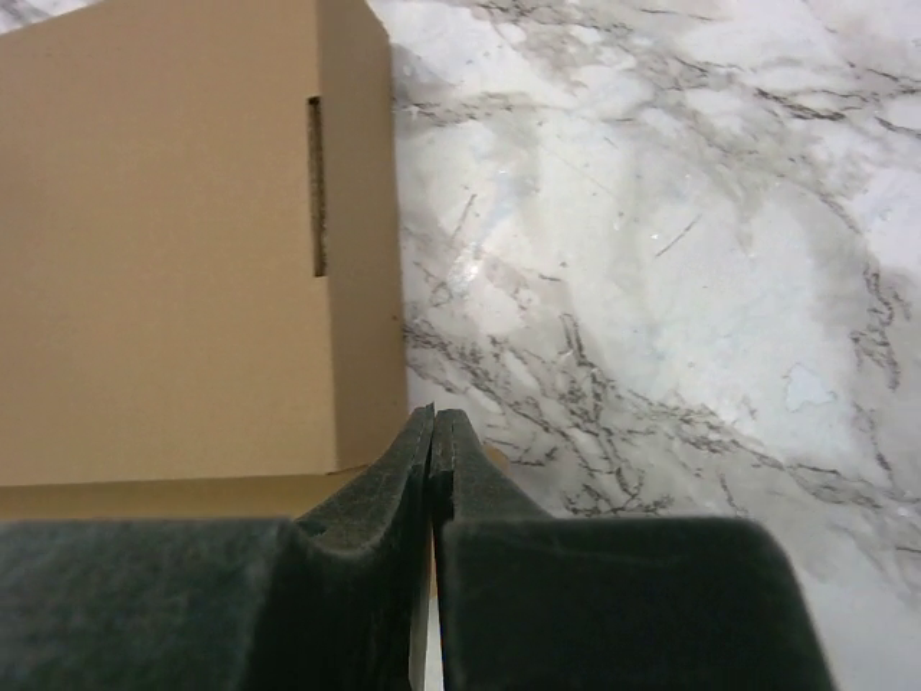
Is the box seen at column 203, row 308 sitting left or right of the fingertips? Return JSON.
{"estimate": "left"}

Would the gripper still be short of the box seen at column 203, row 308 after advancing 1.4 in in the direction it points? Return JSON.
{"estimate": true}

